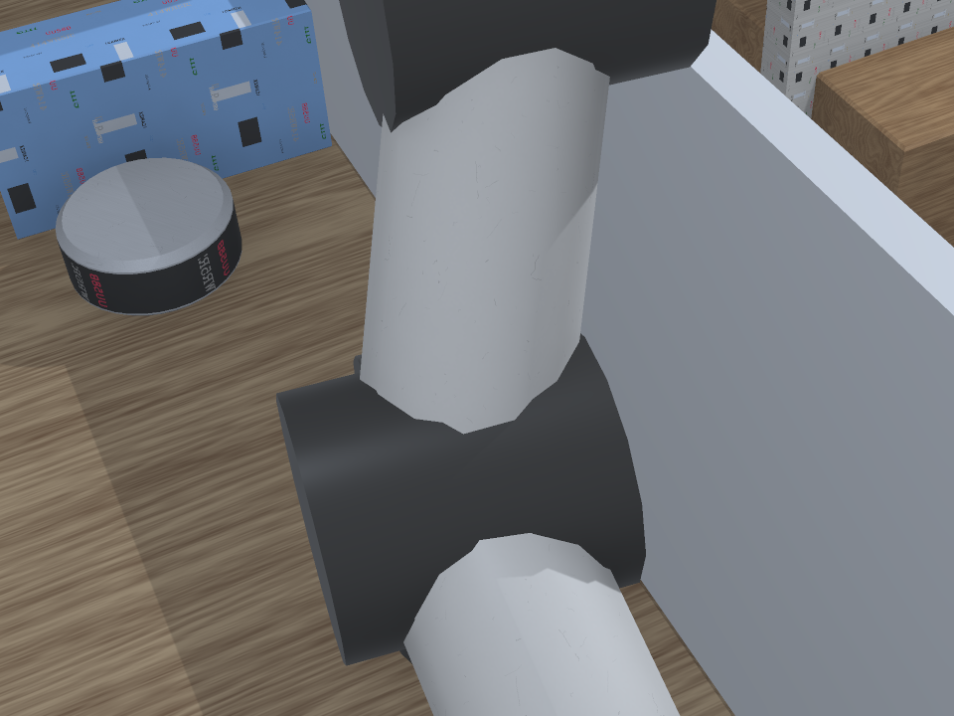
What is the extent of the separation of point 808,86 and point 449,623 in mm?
1676

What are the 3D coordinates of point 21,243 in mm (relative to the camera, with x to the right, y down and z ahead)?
(-230, -58, 754)

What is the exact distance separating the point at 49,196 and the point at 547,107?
51.4 cm

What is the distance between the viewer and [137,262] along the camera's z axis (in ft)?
2.25

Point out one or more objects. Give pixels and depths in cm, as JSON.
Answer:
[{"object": "can", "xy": [149, 236], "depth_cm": 69.7}]

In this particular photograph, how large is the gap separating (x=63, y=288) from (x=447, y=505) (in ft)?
1.58

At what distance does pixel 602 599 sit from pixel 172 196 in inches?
18.58

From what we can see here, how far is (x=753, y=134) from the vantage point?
0.54 metres

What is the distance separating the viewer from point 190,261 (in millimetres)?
693

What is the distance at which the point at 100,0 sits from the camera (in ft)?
3.00

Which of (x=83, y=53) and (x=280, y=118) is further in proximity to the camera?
(x=280, y=118)

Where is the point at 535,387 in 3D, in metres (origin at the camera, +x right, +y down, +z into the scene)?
(0.012, 0.006, 0.300)

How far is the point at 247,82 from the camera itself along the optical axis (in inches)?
29.51

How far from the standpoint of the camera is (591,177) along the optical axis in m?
0.30

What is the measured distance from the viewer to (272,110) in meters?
0.77

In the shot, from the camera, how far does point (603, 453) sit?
29.8cm

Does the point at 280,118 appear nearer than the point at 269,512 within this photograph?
No

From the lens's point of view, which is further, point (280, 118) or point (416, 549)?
point (280, 118)
